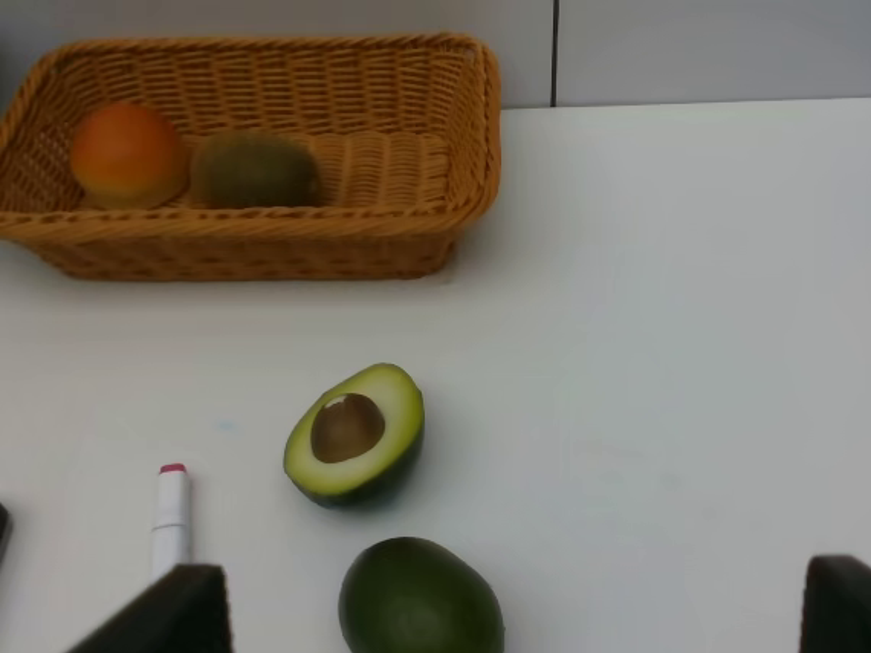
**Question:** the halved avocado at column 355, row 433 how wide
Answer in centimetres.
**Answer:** About 7.5 centimetres across.

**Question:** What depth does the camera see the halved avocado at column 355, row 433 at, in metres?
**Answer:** It's roughly 0.431 metres from the lens.

